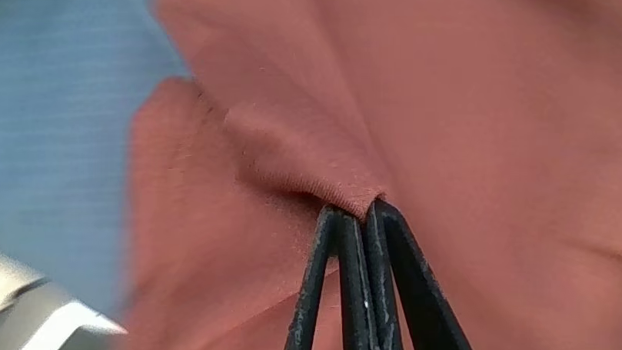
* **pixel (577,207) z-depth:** 6 in
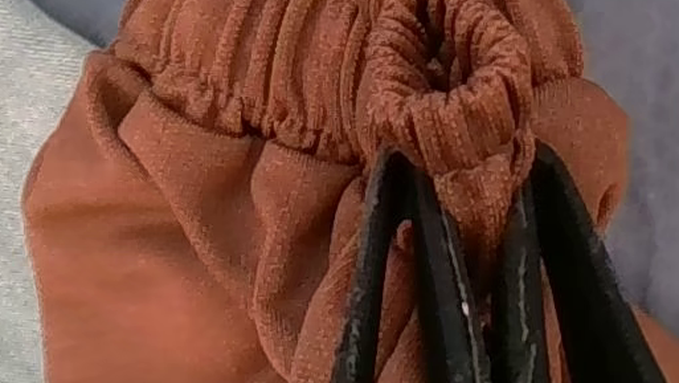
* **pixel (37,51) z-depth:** 9 in
